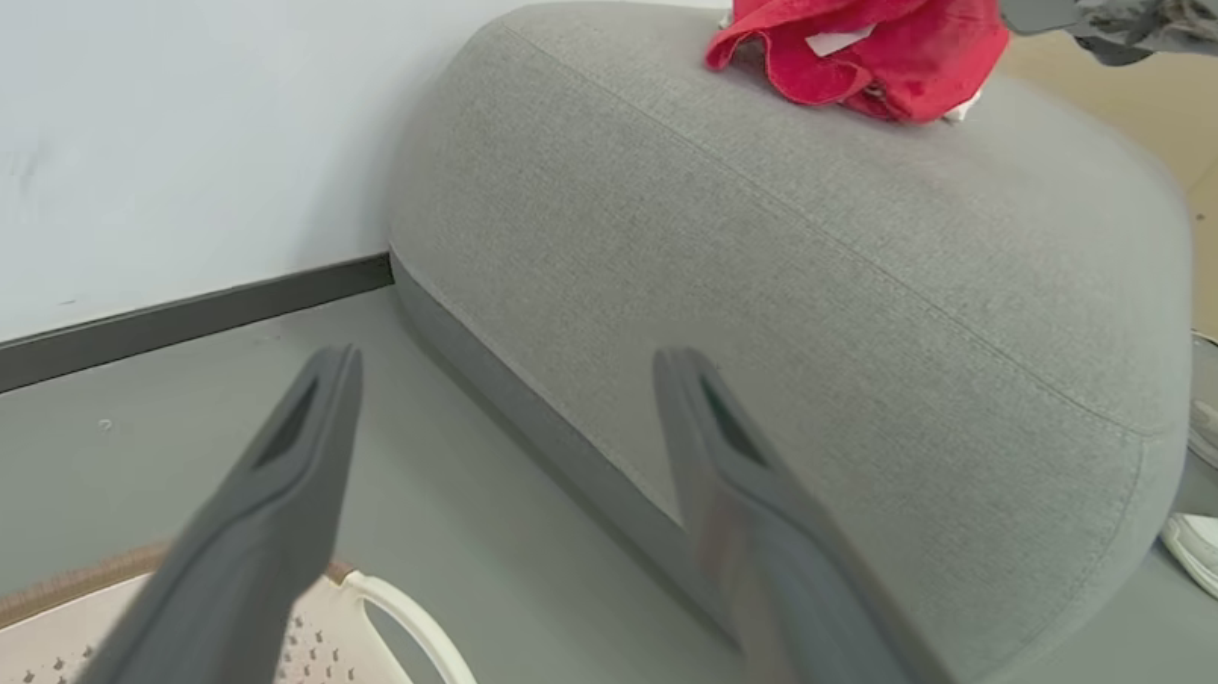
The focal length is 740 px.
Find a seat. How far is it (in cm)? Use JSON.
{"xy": [841, 254], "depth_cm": 40.3}
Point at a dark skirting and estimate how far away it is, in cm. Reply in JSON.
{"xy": [9, 369], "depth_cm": 52.0}
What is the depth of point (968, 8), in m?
0.465
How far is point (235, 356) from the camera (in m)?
0.627
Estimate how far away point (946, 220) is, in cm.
40.9
